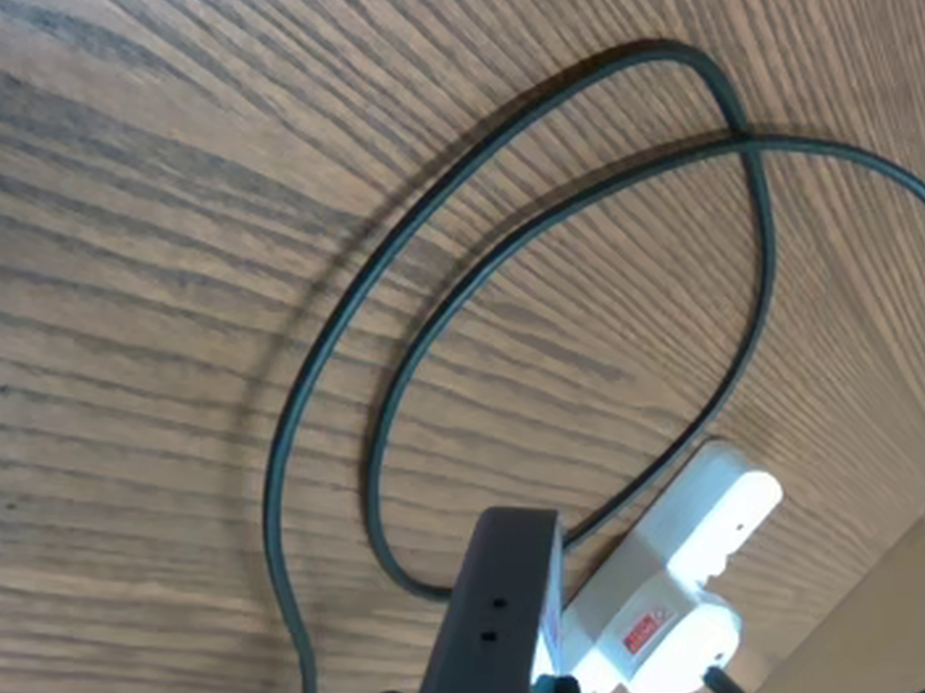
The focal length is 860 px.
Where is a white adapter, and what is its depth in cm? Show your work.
Position in the image: (647, 628)
Endpoints: (624, 541), (739, 638)
Span in the image = sqrt((739 - 624)^2 + (638 - 541)^2) = 150 px
Real span: about 6.5 cm
Distance from the camera = focal length * real span / span in the image = 860 * 6.5 / 150 = 37.3 cm
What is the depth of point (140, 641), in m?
0.24
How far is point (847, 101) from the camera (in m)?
0.28
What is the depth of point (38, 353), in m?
0.17
